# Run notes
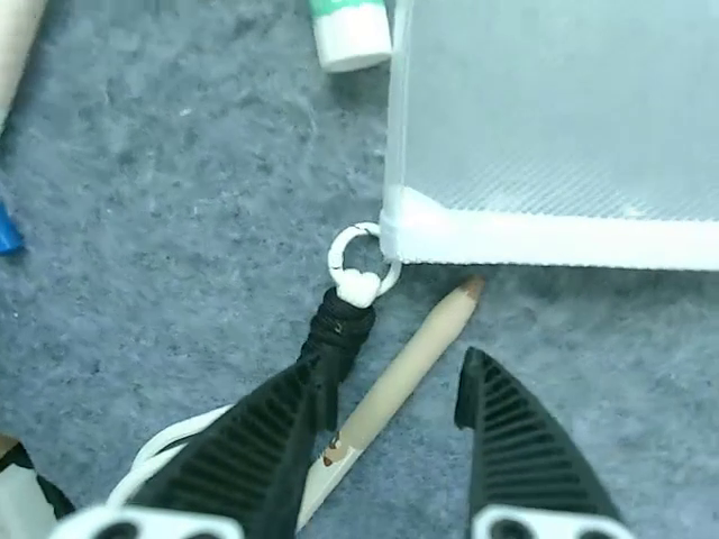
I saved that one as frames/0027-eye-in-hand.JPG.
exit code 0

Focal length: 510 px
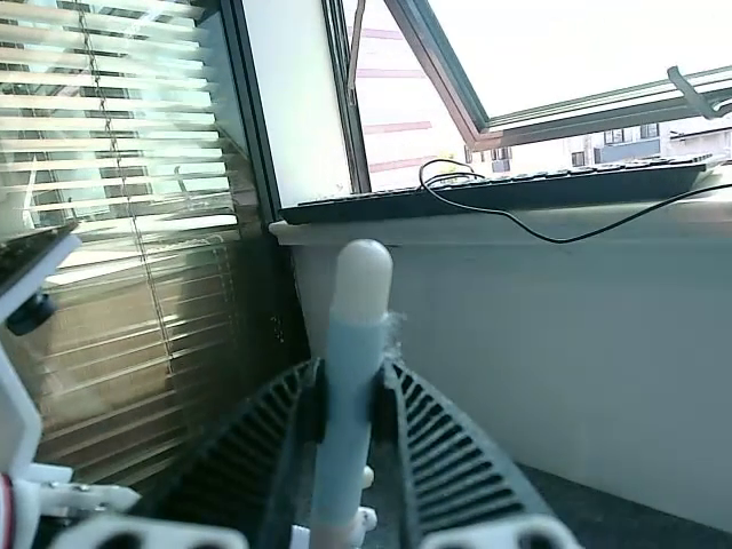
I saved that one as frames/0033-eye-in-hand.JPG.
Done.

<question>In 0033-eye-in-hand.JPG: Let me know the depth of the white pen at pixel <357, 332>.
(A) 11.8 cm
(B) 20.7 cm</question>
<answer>(A) 11.8 cm</answer>
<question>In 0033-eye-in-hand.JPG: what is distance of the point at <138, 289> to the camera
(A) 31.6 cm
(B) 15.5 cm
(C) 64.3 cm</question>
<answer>(C) 64.3 cm</answer>
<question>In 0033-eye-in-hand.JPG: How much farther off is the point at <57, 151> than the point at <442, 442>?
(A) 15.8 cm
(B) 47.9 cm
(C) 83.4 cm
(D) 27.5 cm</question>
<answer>(B) 47.9 cm</answer>
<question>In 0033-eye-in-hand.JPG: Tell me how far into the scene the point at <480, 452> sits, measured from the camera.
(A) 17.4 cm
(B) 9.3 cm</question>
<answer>(B) 9.3 cm</answer>
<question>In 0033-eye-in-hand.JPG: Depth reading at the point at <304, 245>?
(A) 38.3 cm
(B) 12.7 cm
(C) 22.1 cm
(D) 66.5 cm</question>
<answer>(D) 66.5 cm</answer>
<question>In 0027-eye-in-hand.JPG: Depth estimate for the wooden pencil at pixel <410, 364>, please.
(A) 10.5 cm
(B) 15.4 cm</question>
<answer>(B) 15.4 cm</answer>
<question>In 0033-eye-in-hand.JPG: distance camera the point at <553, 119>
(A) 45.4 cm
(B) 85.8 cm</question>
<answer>(B) 85.8 cm</answer>
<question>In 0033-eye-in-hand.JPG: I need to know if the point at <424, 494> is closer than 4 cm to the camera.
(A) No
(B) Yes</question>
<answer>(A) No</answer>
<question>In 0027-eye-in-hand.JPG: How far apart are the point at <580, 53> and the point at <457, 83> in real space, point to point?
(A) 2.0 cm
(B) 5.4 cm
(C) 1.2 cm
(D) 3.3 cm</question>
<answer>(D) 3.3 cm</answer>
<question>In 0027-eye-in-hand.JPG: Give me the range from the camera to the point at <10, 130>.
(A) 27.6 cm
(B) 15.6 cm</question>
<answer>(B) 15.6 cm</answer>
